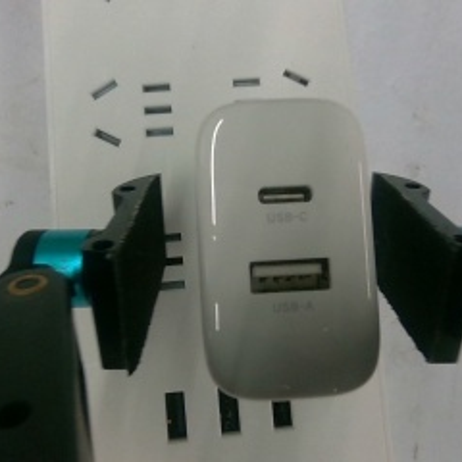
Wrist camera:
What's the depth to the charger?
76 mm

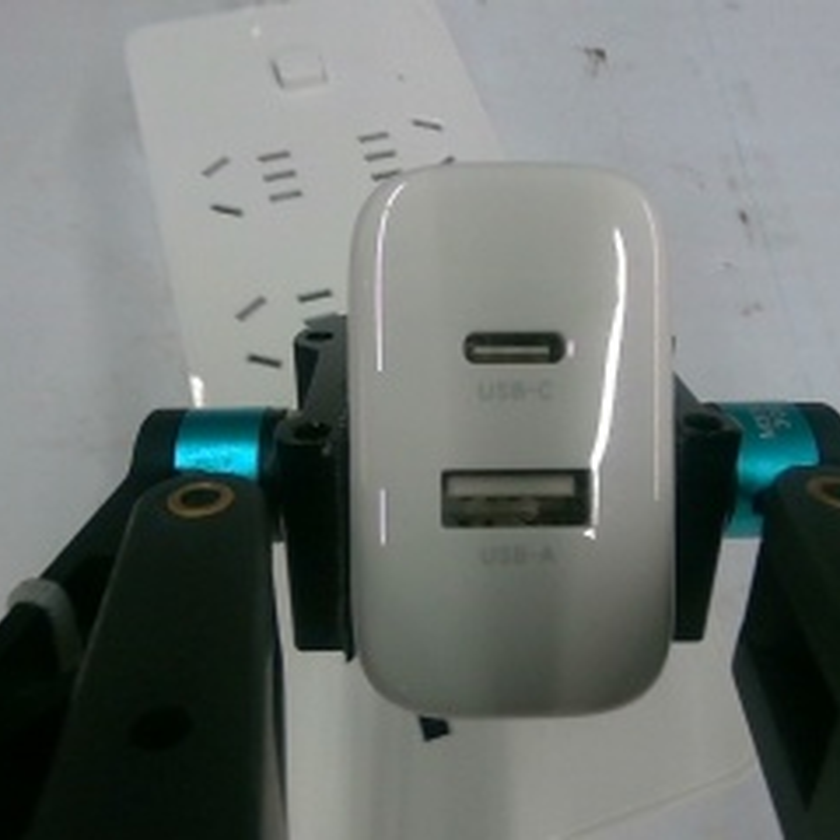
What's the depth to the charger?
77 mm

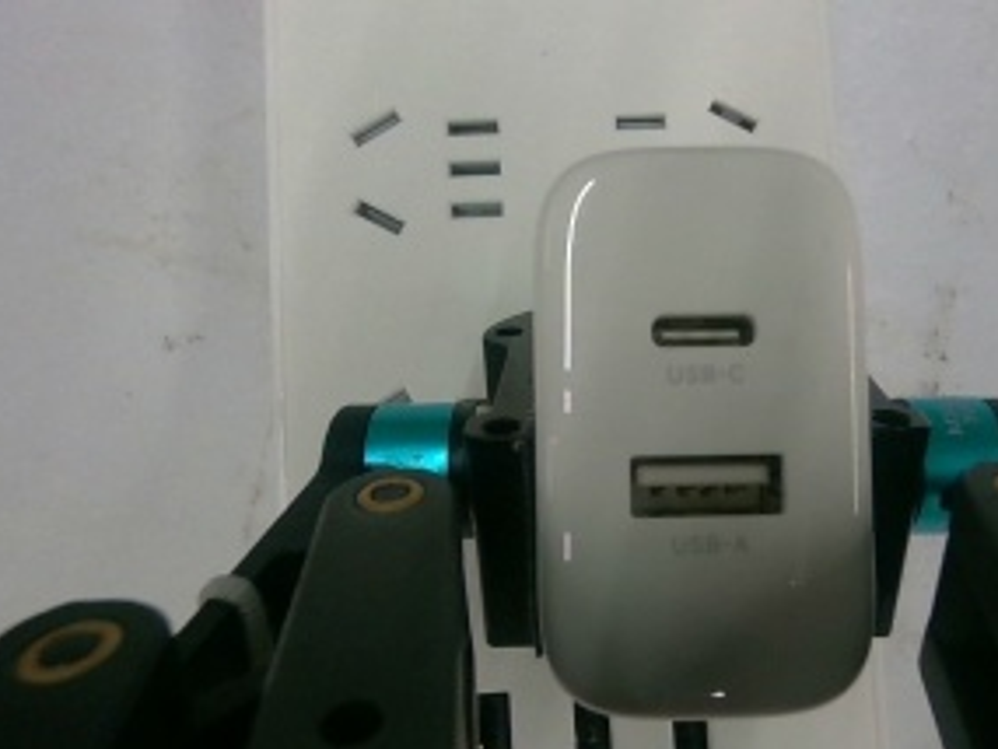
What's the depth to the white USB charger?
76 mm

